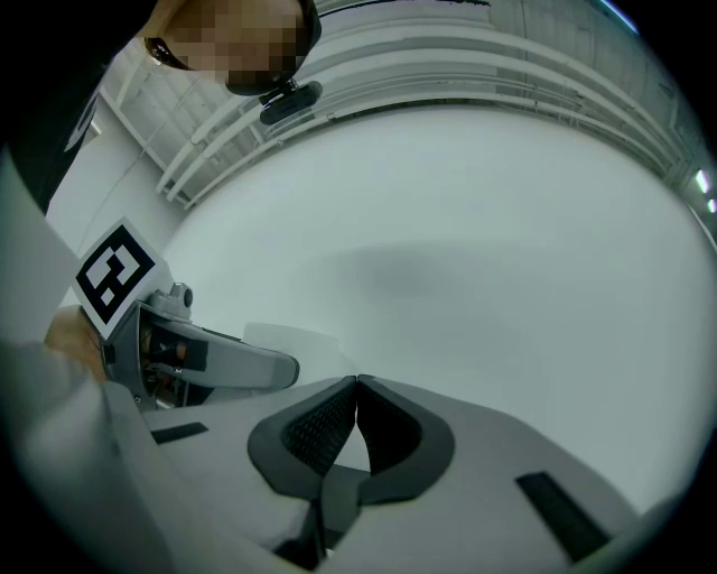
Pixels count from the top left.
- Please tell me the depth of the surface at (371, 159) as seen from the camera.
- Around 40.8 cm.
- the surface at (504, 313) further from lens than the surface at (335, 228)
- no
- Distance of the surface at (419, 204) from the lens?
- Depth: 26.8 cm.
